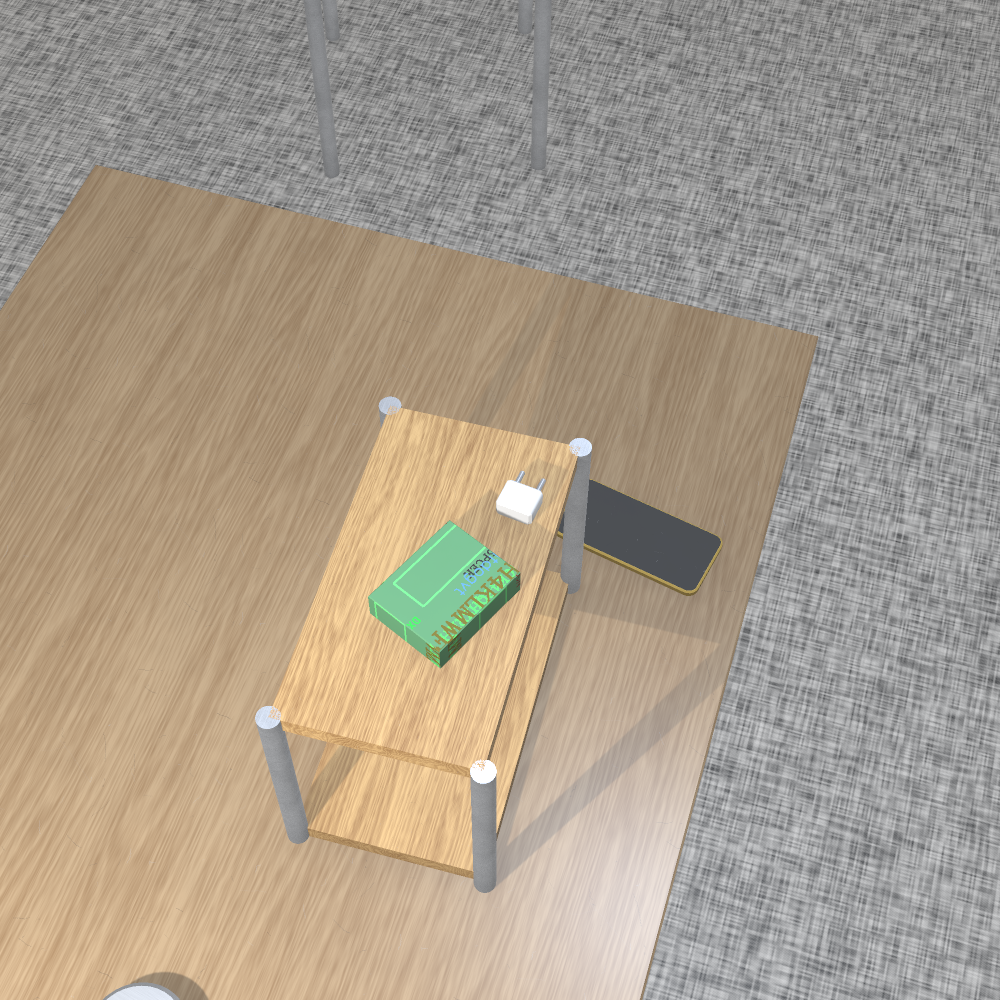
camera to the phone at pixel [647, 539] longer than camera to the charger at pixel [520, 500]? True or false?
true
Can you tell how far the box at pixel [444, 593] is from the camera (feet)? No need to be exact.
4 feet
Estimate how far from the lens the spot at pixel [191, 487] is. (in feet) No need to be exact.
5 feet
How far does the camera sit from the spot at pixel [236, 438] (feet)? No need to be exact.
5 feet
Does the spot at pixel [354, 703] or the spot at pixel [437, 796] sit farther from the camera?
the spot at pixel [437, 796]
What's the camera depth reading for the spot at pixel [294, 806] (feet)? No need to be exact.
4 feet
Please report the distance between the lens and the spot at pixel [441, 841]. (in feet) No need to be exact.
4 feet
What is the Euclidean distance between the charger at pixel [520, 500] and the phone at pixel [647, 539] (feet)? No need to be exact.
1 foot
